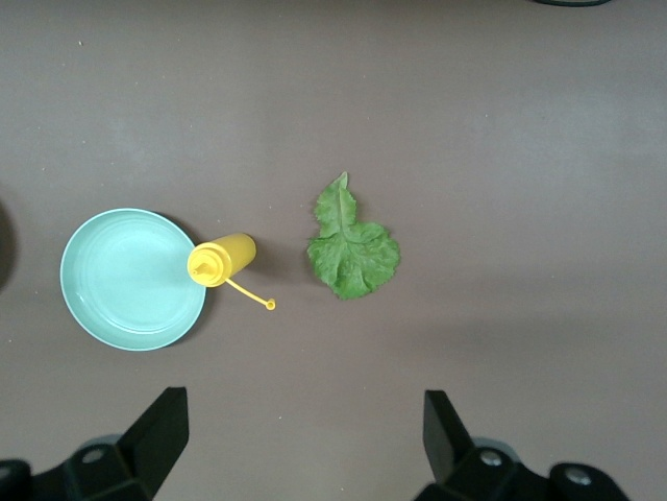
To point right at the yellow squeeze bottle, I need to shift 111 millimeters to the left and 21 millimeters up.
The left-right offset of the green lettuce leaf with respect to the end effector is 42 millimeters to the right.
The fingertips would draw even with the yellow squeeze bottle after a forward move of 253 millimeters.
In the wrist view, the vertical jog that puts the tool tip in line with the green lettuce leaf is 9 millimeters up.
